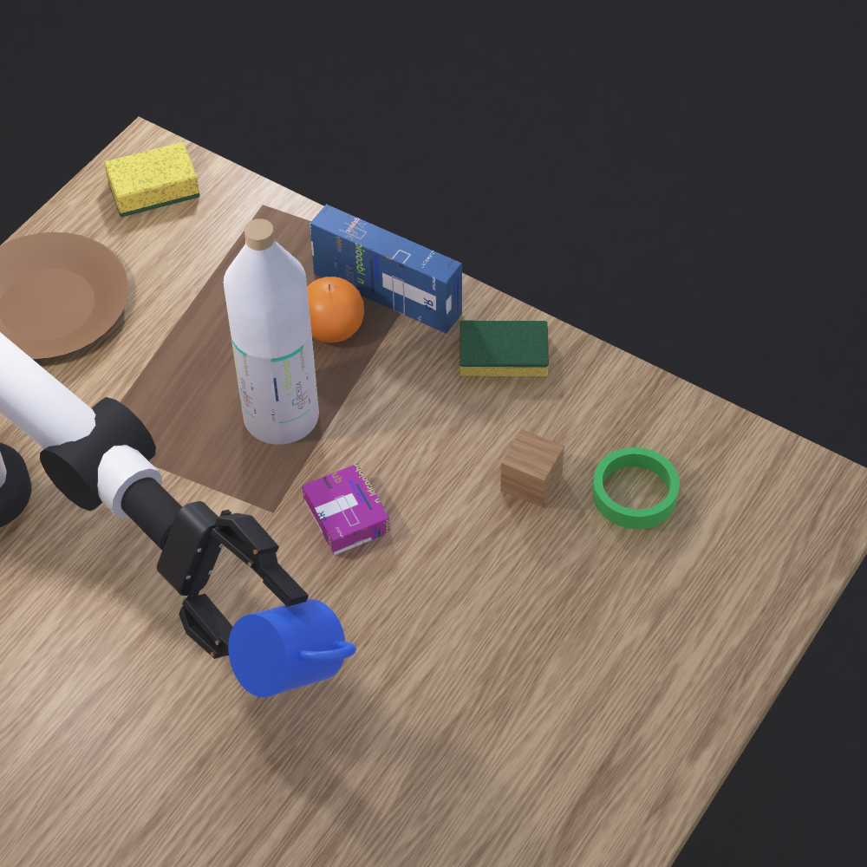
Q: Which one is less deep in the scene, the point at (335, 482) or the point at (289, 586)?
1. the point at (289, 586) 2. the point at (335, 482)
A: 1
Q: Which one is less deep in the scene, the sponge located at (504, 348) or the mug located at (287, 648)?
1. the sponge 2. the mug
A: 2
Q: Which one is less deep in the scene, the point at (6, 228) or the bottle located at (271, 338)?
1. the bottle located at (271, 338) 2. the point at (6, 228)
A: 1
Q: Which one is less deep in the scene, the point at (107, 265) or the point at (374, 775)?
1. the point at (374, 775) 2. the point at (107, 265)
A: 1
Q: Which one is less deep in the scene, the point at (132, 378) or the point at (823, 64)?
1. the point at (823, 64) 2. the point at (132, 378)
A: 2
